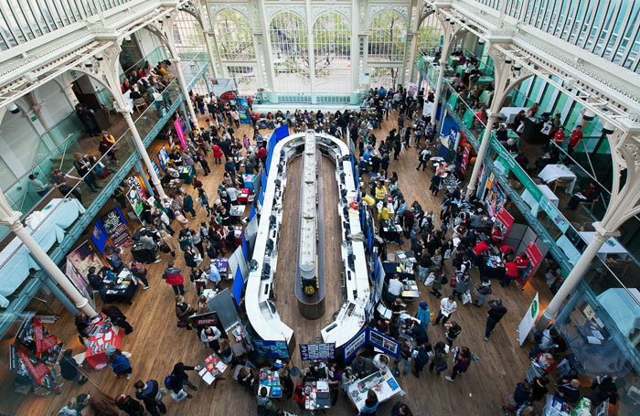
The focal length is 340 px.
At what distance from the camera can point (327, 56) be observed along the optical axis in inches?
1014

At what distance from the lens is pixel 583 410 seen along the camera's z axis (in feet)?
25.3

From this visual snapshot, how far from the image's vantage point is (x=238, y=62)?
26.6 metres

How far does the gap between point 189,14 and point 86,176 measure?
17.7m

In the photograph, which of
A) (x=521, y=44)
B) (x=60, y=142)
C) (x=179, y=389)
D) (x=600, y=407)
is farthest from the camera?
(x=60, y=142)

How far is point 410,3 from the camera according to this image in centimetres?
2344

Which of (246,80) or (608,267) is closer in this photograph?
(608,267)

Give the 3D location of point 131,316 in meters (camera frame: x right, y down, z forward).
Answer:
(-6.56, 3.78, 11.78)

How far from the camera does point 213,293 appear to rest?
1117 cm

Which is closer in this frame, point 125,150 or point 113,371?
point 113,371

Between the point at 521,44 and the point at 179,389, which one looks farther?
the point at 521,44

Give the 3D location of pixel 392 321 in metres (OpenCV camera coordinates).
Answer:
(2.26, 3.52, 10.53)

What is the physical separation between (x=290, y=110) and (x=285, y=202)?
12.4 metres

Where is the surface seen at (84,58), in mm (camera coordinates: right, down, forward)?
(-7946, -5030, 11438)

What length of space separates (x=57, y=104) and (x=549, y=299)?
2089 cm

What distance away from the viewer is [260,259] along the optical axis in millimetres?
11852

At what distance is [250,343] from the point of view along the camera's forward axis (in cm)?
966

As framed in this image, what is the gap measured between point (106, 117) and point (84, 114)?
1054 mm

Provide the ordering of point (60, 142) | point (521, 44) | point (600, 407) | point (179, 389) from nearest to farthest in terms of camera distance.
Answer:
point (600, 407), point (179, 389), point (521, 44), point (60, 142)

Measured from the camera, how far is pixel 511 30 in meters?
11.8

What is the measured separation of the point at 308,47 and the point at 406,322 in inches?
865

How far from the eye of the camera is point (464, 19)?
50.6ft

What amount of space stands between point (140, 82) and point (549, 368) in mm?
20935
